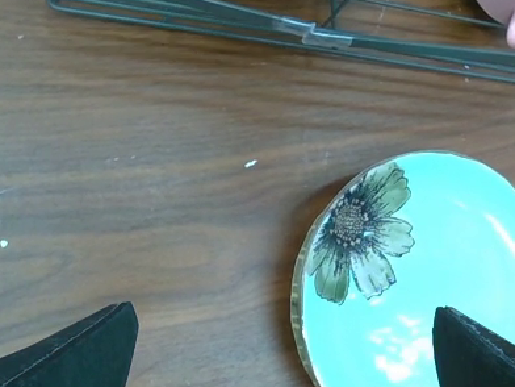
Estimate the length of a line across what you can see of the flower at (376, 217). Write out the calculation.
Actual span ≈ 9.7 cm
Edges: (334, 302), (401, 169)
Span in pixels = √((401 − 334)² + (302 − 169)²) = 149 px
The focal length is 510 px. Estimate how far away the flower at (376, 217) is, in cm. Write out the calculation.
Distance from the camera = focal length × actual span / span in pixels = 510 × 9.7 / 149 = 33.2 cm
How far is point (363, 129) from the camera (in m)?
0.368
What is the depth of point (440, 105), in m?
0.395
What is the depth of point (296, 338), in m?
0.317
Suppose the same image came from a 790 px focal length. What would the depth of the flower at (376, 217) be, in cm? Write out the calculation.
Distance from the camera = focal length × actual span / span in pixels = 790 × 9.7 / 149 = 51.4 cm
